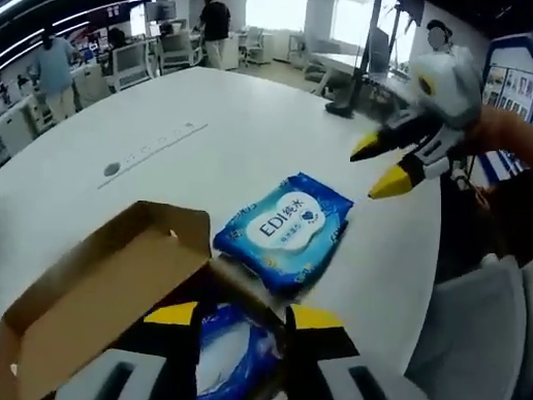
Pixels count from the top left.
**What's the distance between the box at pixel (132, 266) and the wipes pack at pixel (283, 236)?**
About 0.174 meters apart.

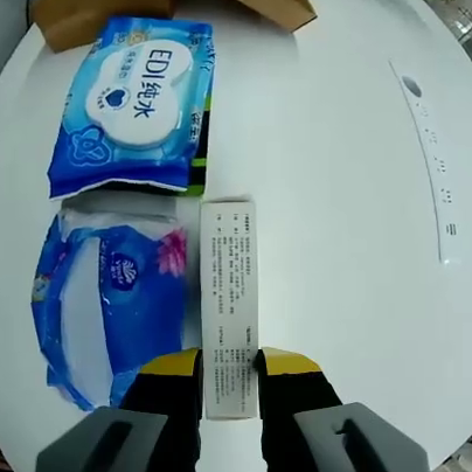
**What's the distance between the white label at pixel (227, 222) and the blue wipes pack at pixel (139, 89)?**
About 0.122 meters apart.

